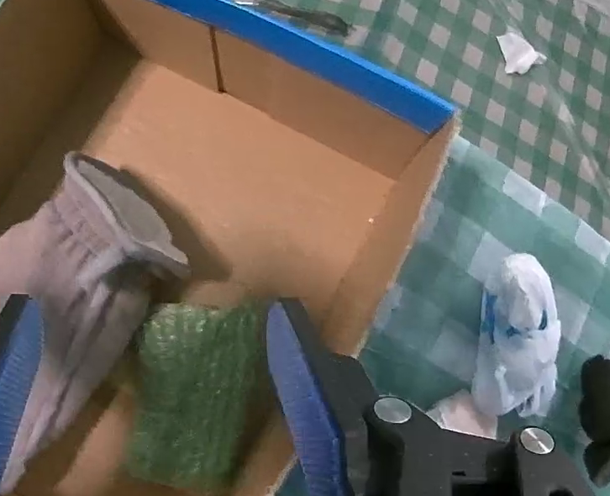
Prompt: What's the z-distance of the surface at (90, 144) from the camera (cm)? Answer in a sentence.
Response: The image puts the surface at (90, 144) at a depth of 30.9 centimetres.

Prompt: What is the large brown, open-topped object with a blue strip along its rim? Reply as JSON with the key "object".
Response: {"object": "cardboard box"}

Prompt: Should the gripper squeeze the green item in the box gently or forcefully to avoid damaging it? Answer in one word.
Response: Gently

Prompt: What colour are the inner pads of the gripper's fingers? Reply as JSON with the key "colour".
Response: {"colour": "blue"}

